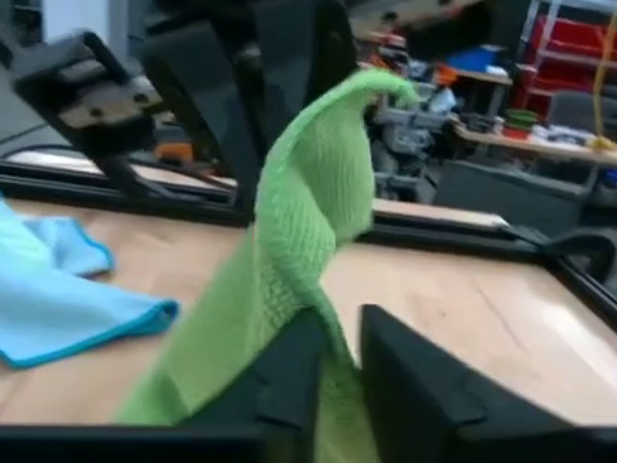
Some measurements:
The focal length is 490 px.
Pixel (147, 321) appears at a camera distance of 13.8 inches.
The estimated depth of pixel (35, 165) from the camera is 23.8 inches.
Pixel (379, 201) sits 29.0 inches from the camera.
